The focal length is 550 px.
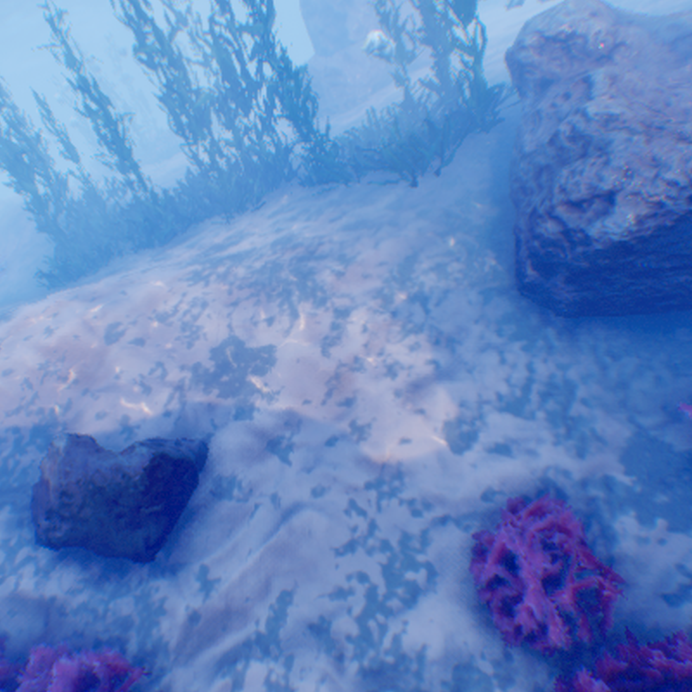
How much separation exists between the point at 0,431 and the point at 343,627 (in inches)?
230

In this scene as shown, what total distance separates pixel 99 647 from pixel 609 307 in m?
7.38

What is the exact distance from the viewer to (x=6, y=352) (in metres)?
8.71

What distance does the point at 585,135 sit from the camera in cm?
769

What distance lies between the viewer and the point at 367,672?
17.5 ft

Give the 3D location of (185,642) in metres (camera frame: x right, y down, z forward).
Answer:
(-1.77, 3.24, 5.81)

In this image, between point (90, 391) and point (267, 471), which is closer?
point (267, 471)

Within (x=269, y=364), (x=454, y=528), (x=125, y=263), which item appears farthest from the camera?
(x=125, y=263)

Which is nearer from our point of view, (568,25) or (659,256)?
(659,256)

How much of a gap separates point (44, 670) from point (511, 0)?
19080 mm

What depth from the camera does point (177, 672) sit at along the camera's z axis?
563cm

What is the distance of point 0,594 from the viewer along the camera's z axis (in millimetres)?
6370

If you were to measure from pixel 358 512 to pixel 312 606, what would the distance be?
1.17 m

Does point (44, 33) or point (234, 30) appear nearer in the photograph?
point (234, 30)

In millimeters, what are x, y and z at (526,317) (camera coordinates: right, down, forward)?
(2418, -385, 8074)

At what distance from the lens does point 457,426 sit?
7.15m

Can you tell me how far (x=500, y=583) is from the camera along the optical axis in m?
5.62

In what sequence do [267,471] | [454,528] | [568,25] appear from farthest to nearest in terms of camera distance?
[568,25], [267,471], [454,528]

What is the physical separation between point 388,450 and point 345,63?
1899 cm

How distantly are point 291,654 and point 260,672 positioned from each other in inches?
13.9

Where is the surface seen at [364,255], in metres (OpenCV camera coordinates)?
(0.24, -1.52, 9.44)

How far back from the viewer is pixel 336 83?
71.1 ft

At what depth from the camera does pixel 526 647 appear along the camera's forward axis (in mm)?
5482
